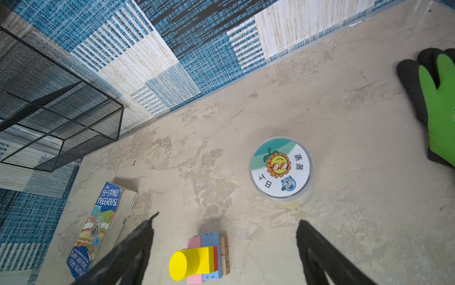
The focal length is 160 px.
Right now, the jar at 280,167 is 13.9 centimetres from the gripper tips.
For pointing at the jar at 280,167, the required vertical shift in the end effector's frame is down.
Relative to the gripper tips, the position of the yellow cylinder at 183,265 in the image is lower.
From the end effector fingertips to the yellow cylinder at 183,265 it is 16.4 centimetres.
